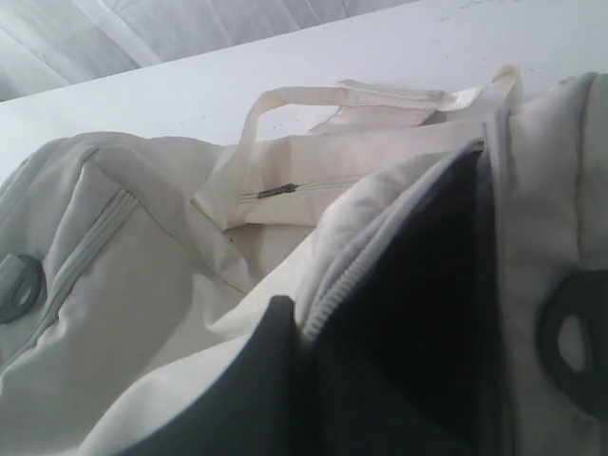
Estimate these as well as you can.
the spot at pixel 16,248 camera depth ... 320mm.
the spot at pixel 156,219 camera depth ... 362mm.
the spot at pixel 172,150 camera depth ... 404mm.
